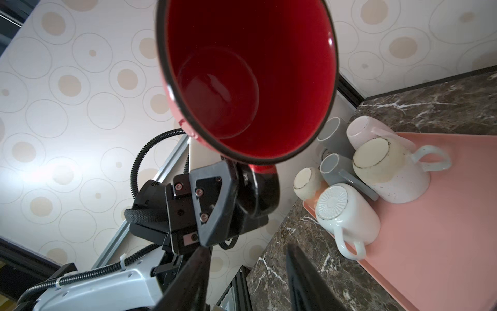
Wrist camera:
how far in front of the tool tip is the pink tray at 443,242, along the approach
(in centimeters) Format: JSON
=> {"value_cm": 10.3}
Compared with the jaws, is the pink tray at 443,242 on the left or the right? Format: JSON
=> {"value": "right"}
